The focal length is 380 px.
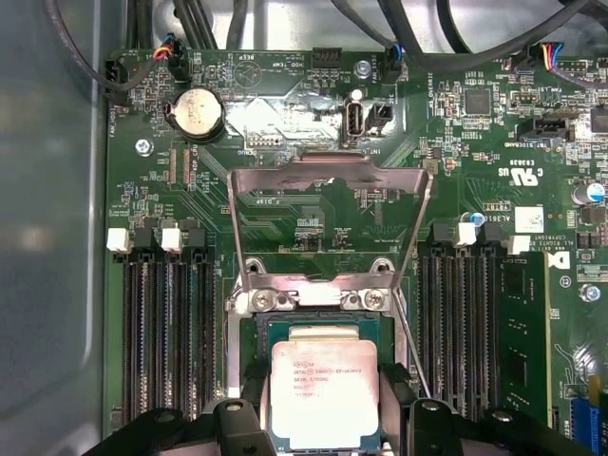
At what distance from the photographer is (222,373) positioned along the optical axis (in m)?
0.160

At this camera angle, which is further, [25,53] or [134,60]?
[134,60]

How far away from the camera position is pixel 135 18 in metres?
0.180

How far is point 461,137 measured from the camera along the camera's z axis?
169 mm

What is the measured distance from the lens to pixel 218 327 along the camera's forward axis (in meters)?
0.160

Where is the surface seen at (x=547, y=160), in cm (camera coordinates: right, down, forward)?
(11.1, -3.3, 17.0)

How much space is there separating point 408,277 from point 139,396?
126 mm

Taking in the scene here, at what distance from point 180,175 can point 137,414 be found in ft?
0.340

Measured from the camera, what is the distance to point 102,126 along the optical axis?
6.34 inches

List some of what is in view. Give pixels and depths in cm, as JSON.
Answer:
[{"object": "open socket", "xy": [328, 281], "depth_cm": 16.0}, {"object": "cpu", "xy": [325, 393], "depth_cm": 14.8}]

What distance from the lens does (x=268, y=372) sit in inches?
5.62

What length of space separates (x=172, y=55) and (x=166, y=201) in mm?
59

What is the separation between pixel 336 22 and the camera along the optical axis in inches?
7.18

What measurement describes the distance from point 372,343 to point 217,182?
0.095 meters

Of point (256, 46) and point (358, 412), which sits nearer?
point (358, 412)

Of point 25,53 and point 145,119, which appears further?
point 145,119

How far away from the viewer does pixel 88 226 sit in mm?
153

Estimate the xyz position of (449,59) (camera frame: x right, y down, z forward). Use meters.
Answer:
(0.064, -0.076, 0.163)
